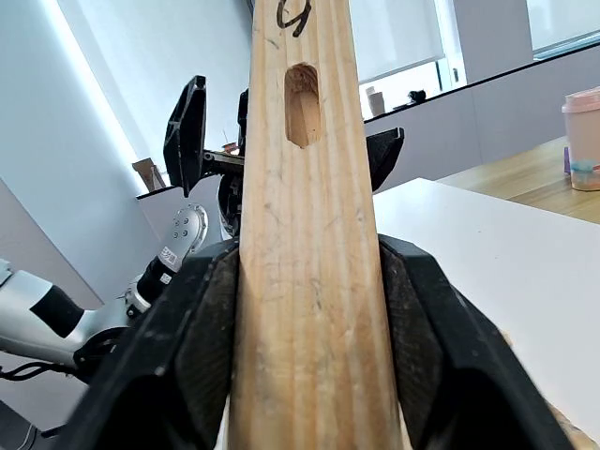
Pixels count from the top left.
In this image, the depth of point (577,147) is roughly 55 centimeters.
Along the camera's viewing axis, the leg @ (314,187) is 9 centimeters out.
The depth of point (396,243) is 8 centimeters.
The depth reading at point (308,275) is 8 centimeters.
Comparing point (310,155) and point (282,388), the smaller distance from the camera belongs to point (282,388).
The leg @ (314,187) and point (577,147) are 72 centimeters apart.
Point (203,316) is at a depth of 6 centimeters.
